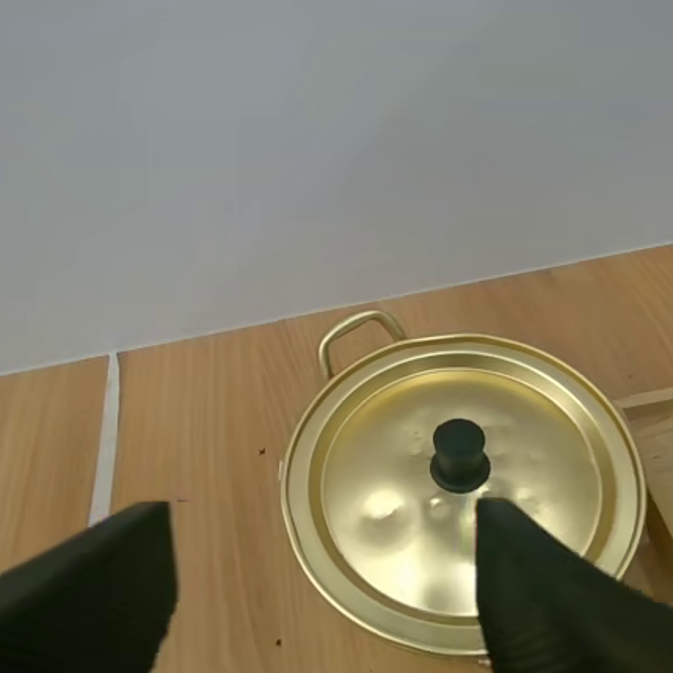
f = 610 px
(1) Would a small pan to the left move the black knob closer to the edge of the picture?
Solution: yes
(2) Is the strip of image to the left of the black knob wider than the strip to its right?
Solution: yes
